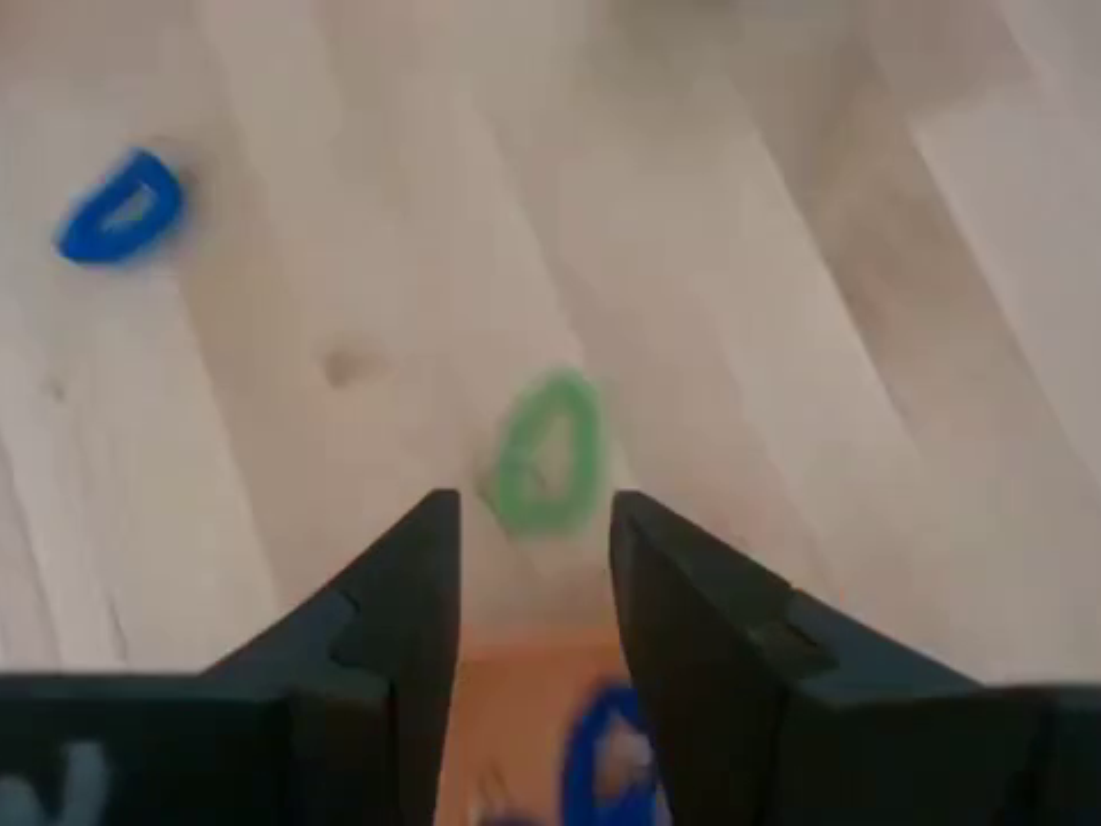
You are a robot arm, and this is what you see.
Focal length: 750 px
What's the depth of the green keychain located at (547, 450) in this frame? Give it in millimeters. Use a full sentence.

Relative to the camera, the green keychain located at (547, 450) sits at a depth of 277 mm.

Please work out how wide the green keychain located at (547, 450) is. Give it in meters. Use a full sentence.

From the image, the width of the green keychain located at (547, 450) is estimated at 0.041 m.

